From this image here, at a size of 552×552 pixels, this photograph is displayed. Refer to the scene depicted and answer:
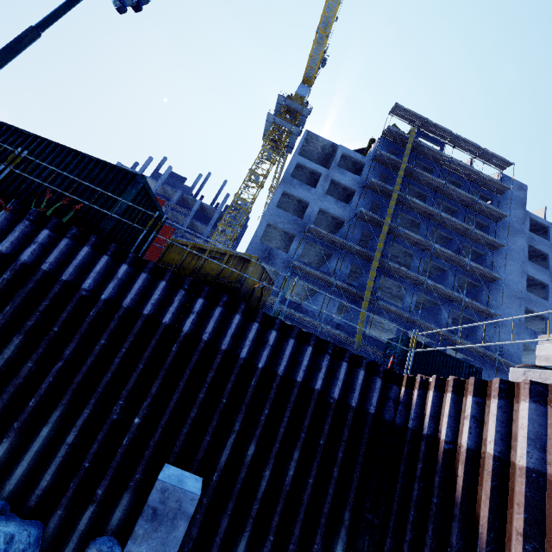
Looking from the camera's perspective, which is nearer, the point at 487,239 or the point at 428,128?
the point at 487,239

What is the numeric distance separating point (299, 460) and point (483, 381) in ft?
13.6

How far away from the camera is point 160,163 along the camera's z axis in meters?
56.9

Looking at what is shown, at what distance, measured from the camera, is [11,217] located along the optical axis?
6594 millimetres

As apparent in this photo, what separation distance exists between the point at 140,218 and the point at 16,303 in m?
4.31

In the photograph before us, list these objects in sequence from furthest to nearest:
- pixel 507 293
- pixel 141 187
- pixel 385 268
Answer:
pixel 507 293
pixel 385 268
pixel 141 187

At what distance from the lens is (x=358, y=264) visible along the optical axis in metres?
26.5

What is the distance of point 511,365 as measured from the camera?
82.6ft

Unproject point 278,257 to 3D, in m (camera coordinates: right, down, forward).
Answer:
(0.20, -1.68, 25.00)

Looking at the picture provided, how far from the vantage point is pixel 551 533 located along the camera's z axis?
3.49 meters

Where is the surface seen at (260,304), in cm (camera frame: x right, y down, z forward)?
(-51, 97, 930)

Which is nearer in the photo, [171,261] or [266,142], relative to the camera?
[171,261]

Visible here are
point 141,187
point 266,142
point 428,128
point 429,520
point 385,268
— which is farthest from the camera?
point 266,142

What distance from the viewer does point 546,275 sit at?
30.9m

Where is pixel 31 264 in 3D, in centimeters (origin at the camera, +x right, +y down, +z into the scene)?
(-567, -27, 640)

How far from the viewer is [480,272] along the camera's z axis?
91.6ft

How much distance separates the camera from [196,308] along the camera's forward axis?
675 centimetres

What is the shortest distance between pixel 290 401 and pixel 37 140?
11.1 meters

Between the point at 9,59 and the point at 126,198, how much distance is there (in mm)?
6104

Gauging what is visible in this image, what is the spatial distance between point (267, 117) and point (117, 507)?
158 ft

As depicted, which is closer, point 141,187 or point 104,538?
point 104,538

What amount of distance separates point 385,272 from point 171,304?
79.0 ft

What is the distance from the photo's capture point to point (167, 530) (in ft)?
11.4
